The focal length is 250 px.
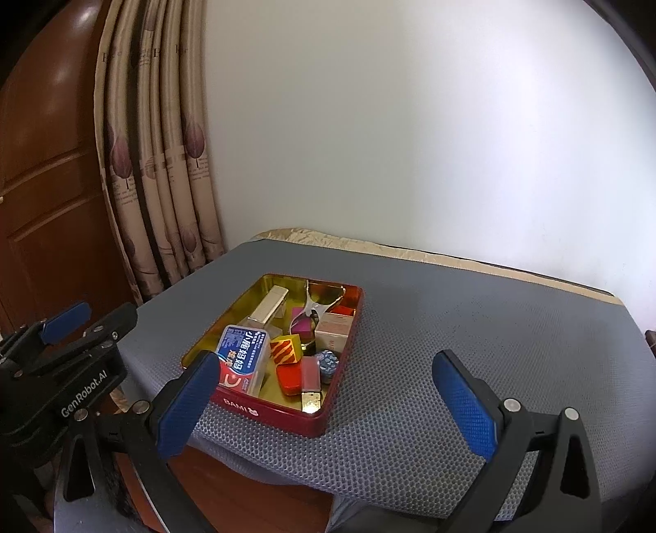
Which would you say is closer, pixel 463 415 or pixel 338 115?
pixel 463 415

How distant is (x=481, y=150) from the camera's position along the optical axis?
1.498 feet

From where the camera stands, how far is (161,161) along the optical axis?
0.655 m

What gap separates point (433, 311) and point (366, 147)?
43.8cm

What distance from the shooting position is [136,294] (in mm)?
689

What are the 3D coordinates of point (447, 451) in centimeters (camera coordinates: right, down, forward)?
(12.6, 18.1, 19.4)

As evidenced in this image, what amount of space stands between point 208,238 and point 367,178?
2.079 feet

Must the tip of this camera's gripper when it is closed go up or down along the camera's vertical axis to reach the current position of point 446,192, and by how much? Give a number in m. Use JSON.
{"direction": "up", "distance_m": 0.246}

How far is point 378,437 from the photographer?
0.735 ft

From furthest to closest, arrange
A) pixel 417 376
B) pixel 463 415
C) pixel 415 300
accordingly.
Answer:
pixel 415 300
pixel 417 376
pixel 463 415

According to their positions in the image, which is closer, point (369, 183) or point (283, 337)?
point (283, 337)

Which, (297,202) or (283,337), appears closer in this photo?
(283,337)

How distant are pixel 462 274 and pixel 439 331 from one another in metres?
0.217

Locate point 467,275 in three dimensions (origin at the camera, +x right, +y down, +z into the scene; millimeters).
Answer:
(318, -5, 506)

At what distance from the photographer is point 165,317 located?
1.341 feet

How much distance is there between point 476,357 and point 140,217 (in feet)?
3.115

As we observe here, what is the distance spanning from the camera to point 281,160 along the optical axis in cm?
69.8

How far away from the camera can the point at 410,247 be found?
653 millimetres

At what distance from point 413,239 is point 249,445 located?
0.597 metres

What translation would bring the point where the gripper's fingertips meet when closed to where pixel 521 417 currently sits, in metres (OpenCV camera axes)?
(0.062, 0.009, -0.076)

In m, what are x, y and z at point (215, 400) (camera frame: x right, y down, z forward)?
(-0.133, 0.146, 0.253)

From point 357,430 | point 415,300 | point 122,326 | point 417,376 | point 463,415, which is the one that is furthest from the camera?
point 415,300

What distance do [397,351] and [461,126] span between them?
52.2 centimetres

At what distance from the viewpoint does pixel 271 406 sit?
0.216 m

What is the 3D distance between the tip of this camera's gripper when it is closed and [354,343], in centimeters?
23.6

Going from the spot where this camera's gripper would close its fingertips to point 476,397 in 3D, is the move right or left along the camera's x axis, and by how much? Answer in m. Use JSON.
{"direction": "right", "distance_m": 0.050}

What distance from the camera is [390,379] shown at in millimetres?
293
